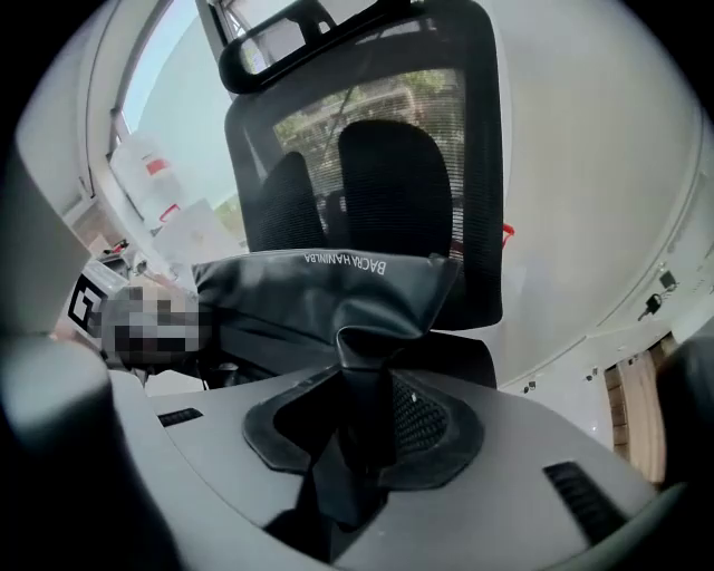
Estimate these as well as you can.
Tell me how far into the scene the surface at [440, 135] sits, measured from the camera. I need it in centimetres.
About 15.1 centimetres from the camera.
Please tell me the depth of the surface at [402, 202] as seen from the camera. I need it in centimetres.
Maybe 18.7 centimetres.
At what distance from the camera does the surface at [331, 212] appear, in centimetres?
I'd estimate 22.6 centimetres.
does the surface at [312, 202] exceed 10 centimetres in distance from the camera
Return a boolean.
True
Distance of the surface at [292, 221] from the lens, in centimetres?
About 25.7 centimetres from the camera.
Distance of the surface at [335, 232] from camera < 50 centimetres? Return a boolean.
True
